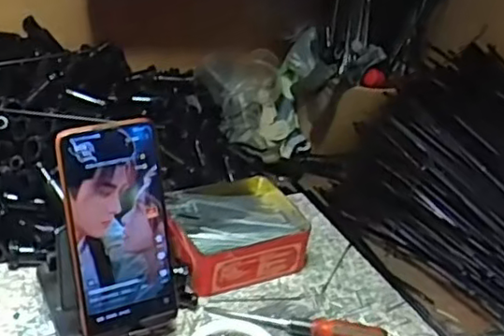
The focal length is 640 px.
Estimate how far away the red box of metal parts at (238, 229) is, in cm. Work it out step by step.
Opposite edges: (173, 251), (306, 218)
True span ~ 13.4 cm
Span in pixels = sqrt((306 - 173)**2 + (251 - 218)**2) = 137 px
Depth = focal length * true span / span in pixels = 640 * 13.4 / 137 = 62.6 cm
